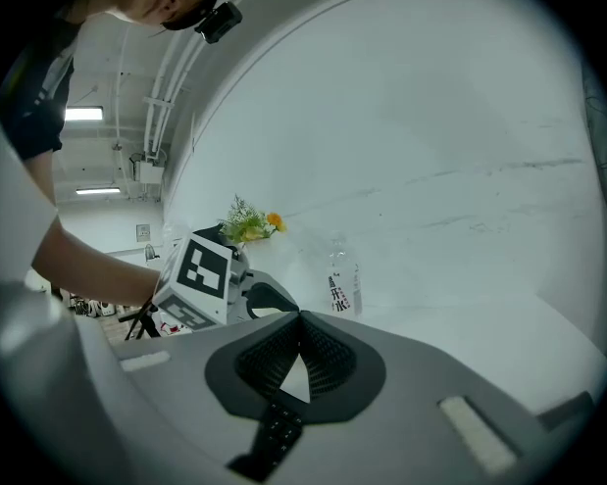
Prompt: Say how much deeper the point at (382, 292) sits than the point at (358, 302). I need it in inches.
Response: 3.2 inches

Prompt: Measure the point at (382, 292) to the point at (182, 233), straight line. I need it in inches.
Response: 60.8 inches

Prompt: how far past the point at (418, 220) is the point at (344, 169), depth-wise
I need it in inches.
Response: 3.5 inches

